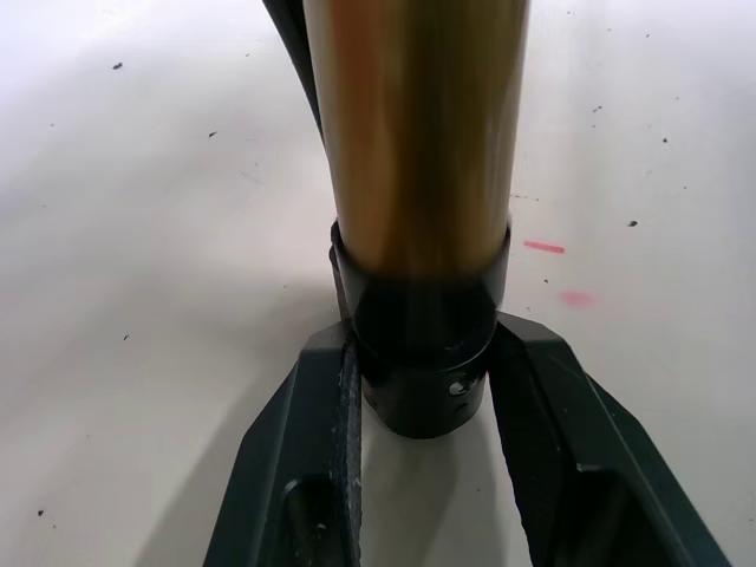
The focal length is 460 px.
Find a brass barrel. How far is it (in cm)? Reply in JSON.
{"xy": [429, 217], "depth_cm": 6.2}
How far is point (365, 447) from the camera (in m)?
0.097
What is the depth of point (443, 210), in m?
0.061
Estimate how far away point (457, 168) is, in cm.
5.7
